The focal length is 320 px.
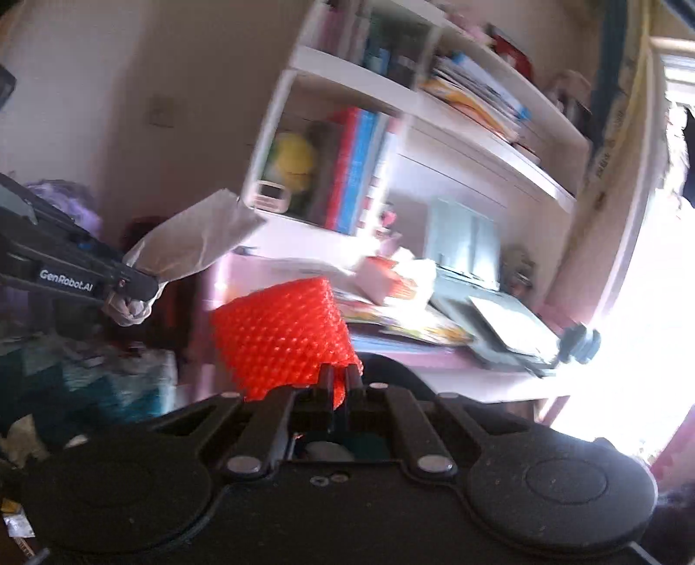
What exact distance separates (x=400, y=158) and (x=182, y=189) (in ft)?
2.088

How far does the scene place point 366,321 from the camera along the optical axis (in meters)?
0.447

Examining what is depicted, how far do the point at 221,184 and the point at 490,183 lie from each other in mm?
898

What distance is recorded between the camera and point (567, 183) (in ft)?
3.269

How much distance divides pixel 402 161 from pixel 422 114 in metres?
0.220

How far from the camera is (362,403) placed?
9.3cm

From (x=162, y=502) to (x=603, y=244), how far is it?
139.4 cm

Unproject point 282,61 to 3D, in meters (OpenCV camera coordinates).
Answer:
(-0.159, -0.640, 0.714)

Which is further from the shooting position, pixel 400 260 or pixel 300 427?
pixel 400 260

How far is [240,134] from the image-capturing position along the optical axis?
0.769 m

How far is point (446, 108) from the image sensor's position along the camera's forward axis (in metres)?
0.698

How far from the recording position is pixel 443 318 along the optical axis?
61.7cm

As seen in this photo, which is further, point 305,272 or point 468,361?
point 305,272

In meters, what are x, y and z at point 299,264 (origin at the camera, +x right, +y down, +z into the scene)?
(-0.080, -0.059, 0.631)

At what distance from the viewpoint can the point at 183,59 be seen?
630mm

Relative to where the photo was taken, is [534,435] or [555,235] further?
[555,235]

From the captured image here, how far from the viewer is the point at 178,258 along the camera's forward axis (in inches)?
7.48
